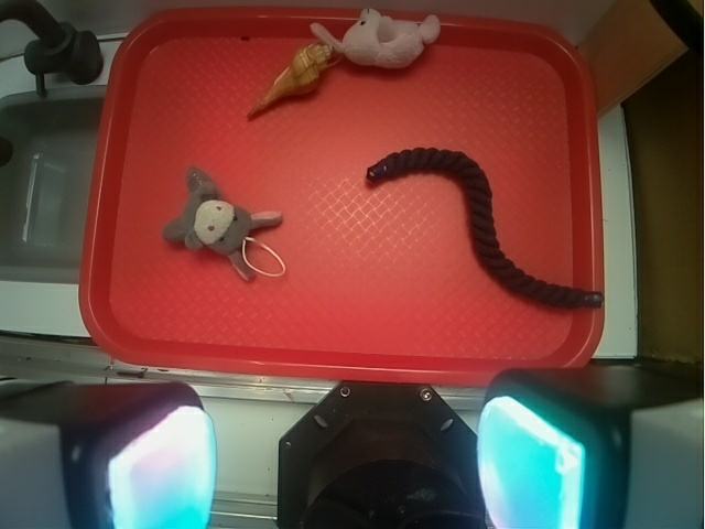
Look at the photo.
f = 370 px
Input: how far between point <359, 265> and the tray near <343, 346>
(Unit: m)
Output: 0.065m
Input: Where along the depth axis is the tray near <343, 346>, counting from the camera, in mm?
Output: 284mm
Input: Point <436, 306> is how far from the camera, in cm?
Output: 28.5cm
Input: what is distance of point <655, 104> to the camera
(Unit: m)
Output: 0.263m
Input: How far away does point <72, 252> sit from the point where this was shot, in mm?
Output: 307mm
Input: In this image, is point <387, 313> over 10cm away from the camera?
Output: yep
